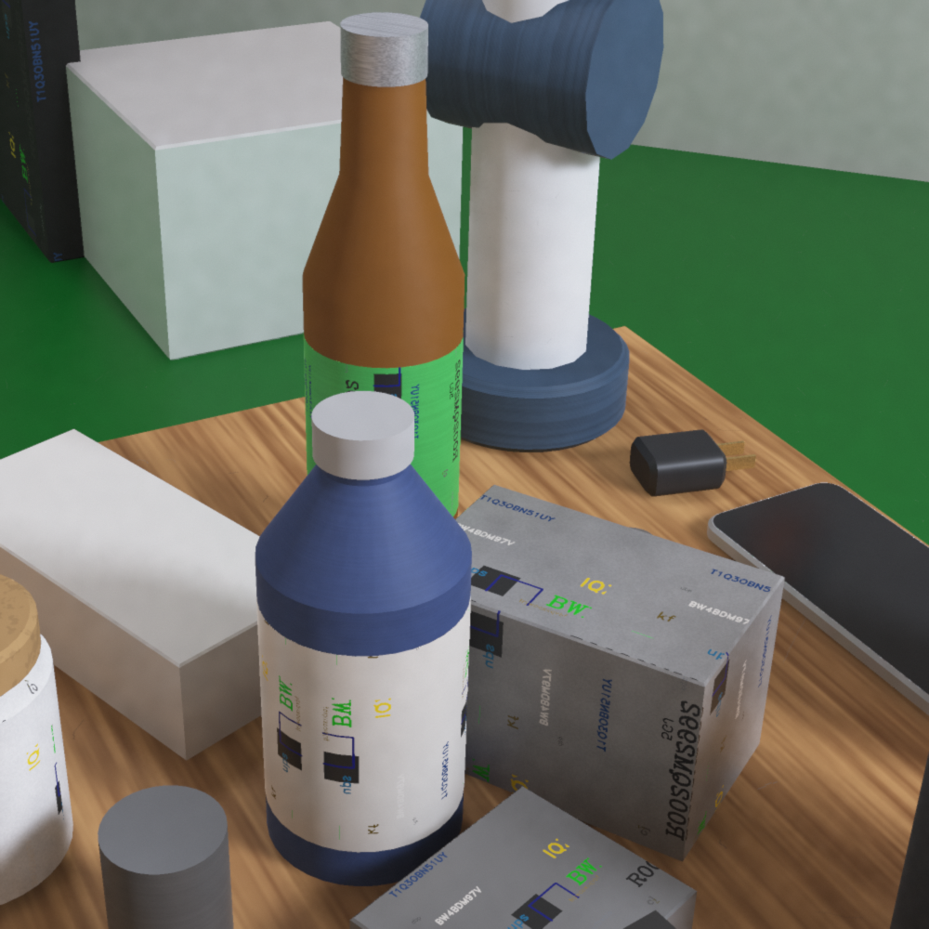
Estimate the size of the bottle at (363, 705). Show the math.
Physical size ≈ 16.2 cm
Edge pixels: (363, 391), (363, 885)
Apparent size = 885 − 391 = 494 px
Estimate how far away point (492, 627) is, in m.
0.540
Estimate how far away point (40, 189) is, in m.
2.763
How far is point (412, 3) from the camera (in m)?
3.417
